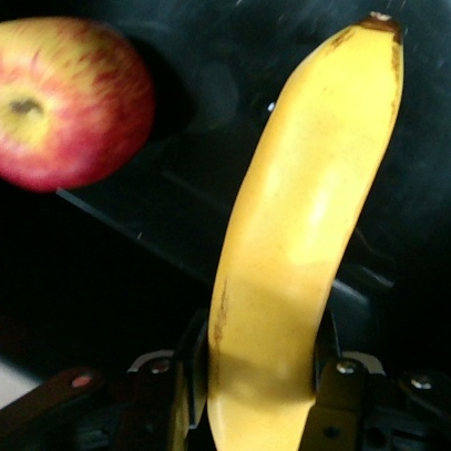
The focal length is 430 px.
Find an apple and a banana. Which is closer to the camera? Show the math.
Apple: pixel (54, 93), depth: about 16.0 cm
Banana: pixel (320, 151), depth: about 12.1 cm
Comparison: 12.1 < 16.0
Answer: banana
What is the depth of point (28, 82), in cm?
15.9
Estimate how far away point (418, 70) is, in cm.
20.1
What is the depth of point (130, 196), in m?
0.242
